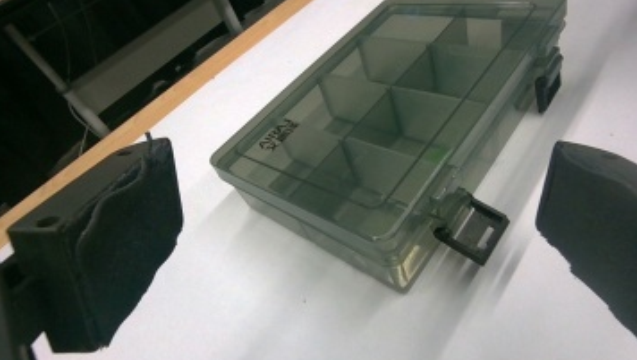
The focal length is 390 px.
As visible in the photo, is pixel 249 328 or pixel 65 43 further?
pixel 65 43

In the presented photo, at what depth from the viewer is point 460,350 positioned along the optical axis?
0.534ft

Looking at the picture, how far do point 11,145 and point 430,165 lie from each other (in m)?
2.036

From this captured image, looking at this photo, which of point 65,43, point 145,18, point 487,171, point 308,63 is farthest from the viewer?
point 145,18

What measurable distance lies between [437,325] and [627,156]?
134 mm

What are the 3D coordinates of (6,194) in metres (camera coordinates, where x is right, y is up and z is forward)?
(-1.353, -0.061, 1.717)

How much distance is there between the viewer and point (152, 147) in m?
0.089

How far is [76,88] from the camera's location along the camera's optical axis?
1.463 meters

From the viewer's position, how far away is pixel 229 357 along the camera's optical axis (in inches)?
7.76

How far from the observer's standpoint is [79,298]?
65 millimetres

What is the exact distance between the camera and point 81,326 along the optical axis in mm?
66

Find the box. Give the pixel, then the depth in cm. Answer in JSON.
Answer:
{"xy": [390, 137], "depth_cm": 25.0}

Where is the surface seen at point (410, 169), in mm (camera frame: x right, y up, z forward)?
(43, 5, 182)

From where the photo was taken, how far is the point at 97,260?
0.068 metres

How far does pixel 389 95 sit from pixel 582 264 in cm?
16.9

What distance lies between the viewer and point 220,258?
0.801 ft

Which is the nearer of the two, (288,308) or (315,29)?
(288,308)

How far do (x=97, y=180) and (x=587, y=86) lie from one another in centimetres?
27.3
